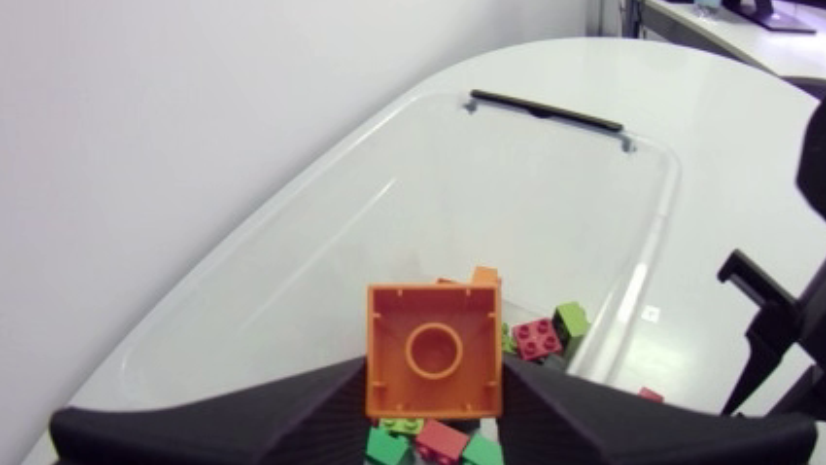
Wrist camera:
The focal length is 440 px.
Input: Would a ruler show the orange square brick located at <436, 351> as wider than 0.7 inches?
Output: yes
